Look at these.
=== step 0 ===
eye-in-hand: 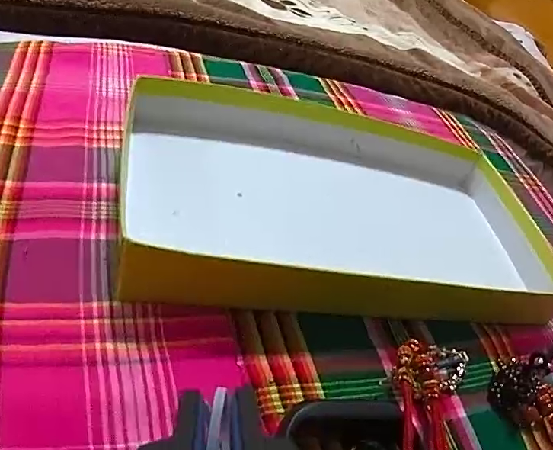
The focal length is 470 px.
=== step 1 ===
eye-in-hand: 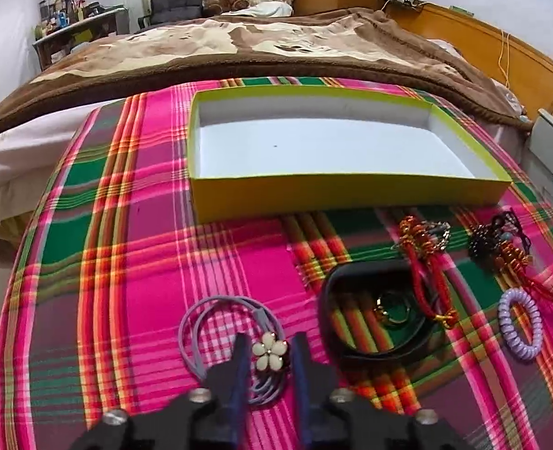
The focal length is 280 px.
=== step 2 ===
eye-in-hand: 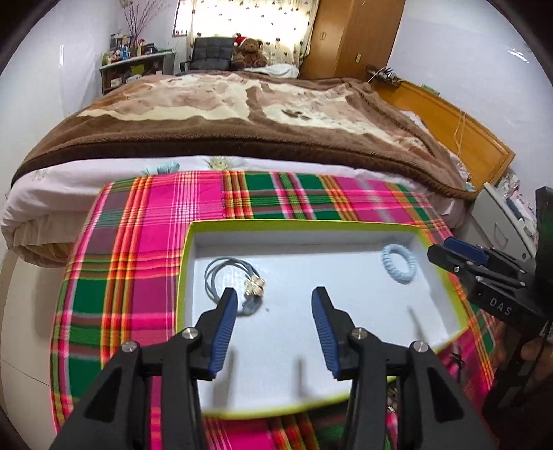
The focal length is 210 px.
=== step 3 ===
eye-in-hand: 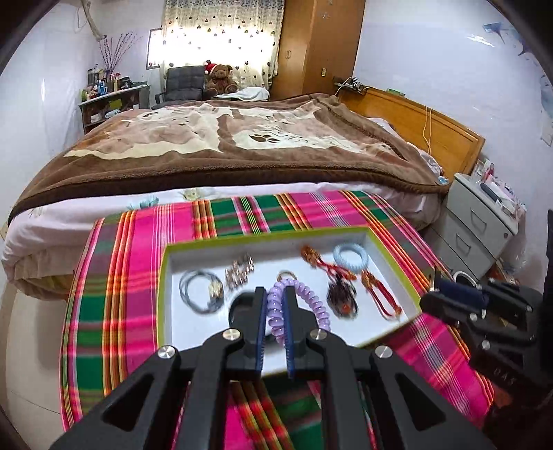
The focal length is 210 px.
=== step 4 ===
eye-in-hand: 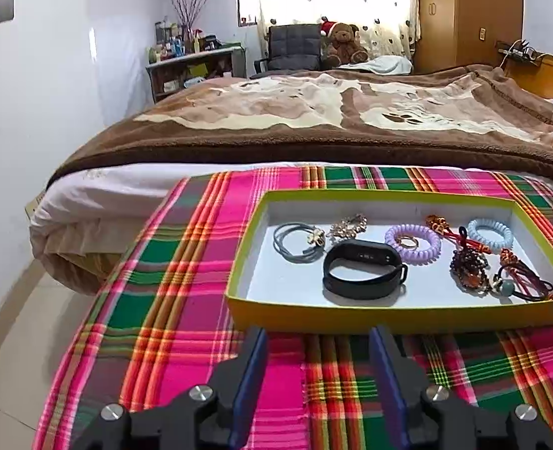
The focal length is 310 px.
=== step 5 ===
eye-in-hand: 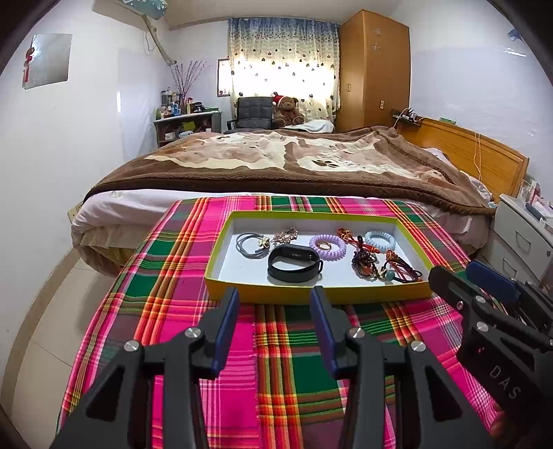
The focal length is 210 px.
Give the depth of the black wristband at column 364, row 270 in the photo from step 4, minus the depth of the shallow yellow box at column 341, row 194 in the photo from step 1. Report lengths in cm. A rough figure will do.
7 centimetres
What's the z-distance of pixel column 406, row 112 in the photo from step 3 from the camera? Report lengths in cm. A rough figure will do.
Around 111 centimetres
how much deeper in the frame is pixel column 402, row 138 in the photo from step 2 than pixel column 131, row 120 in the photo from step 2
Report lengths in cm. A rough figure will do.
Around 37 centimetres
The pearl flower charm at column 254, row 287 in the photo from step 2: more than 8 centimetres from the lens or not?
Yes
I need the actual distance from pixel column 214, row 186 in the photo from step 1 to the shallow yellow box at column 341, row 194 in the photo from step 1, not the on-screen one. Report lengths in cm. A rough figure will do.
Around 8 centimetres
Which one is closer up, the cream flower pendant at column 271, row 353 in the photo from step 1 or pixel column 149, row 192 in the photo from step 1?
The cream flower pendant at column 271, row 353 in the photo from step 1
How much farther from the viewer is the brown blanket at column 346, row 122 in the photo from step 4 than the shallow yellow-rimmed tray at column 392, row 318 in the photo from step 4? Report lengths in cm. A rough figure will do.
Around 61 centimetres
